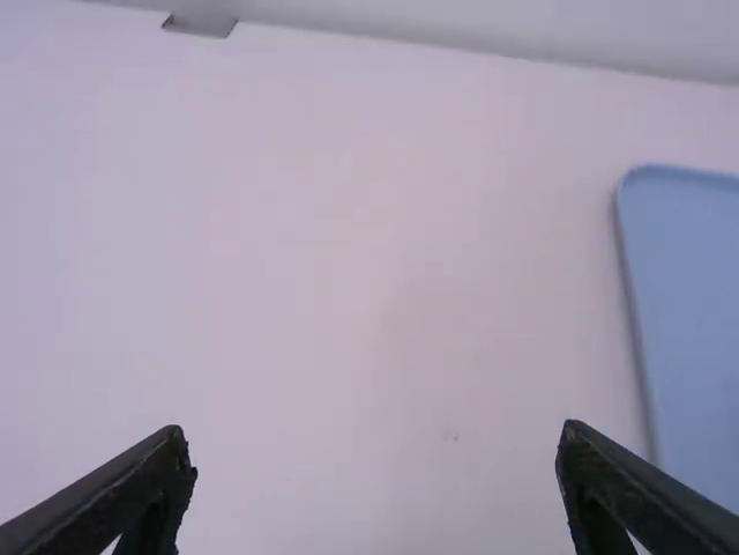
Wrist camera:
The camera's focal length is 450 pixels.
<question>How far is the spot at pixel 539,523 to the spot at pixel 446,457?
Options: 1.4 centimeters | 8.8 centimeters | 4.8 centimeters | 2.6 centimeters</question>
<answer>4.8 centimeters</answer>
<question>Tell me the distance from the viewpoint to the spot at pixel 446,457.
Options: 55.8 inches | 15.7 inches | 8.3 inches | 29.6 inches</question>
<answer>8.3 inches</answer>
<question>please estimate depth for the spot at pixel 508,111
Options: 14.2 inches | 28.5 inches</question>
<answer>14.2 inches</answer>
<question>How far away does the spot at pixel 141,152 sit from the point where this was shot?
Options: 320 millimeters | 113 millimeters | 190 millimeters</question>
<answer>320 millimeters</answer>
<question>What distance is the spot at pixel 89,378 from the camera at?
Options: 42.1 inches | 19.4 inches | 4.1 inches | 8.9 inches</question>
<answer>8.9 inches</answer>
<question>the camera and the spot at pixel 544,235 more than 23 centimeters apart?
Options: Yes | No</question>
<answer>Yes</answer>
